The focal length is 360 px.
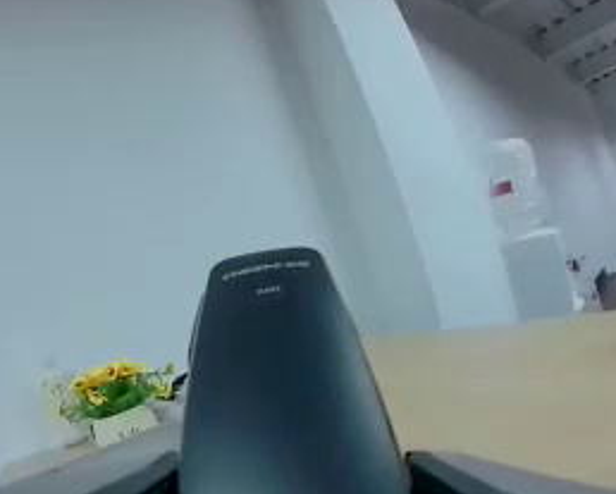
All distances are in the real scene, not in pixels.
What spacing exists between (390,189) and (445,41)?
1954 mm

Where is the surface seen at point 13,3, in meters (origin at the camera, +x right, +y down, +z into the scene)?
(-0.850, -0.744, 0.784)

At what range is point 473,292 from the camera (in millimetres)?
1258

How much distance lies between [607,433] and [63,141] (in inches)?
46.61

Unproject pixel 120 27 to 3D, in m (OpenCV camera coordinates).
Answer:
(-0.578, -0.704, 0.981)

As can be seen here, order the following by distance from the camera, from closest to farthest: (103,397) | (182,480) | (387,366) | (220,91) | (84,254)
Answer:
1. (182,480)
2. (103,397)
3. (387,366)
4. (84,254)
5. (220,91)

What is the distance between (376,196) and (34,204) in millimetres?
1031

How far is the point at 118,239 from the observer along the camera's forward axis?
0.879m

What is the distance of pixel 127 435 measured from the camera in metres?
0.542

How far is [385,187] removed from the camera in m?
1.210

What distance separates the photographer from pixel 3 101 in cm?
75.8

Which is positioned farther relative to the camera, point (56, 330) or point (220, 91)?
point (220, 91)

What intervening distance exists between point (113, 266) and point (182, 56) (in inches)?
28.53

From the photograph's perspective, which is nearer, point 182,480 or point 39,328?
point 182,480

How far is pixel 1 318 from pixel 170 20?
1.049m

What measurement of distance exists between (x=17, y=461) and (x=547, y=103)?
477.4 centimetres

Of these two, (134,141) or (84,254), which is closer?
(84,254)

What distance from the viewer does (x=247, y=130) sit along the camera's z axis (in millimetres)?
1183

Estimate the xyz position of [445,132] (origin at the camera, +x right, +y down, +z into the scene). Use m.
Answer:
(0.578, -0.493, 1.463)

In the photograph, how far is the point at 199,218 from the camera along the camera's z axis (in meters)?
1.028

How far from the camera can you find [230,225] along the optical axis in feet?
3.528

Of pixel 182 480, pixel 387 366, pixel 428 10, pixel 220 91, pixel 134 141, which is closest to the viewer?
pixel 182 480

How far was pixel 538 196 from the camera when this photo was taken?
4.968 ft
